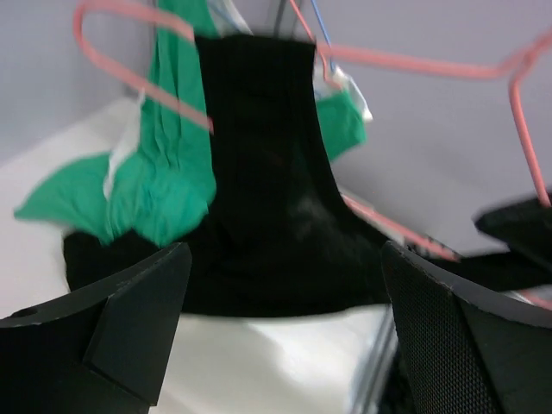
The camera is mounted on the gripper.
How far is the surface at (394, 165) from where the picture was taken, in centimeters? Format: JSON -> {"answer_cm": 66.1}
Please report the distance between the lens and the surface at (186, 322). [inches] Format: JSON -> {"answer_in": 20.3}
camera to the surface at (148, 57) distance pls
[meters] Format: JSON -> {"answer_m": 0.770}
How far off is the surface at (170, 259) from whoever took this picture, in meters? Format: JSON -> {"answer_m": 0.124}
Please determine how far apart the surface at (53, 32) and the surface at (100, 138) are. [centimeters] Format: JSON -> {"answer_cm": 19.9}
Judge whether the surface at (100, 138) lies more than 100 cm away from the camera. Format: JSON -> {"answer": false}
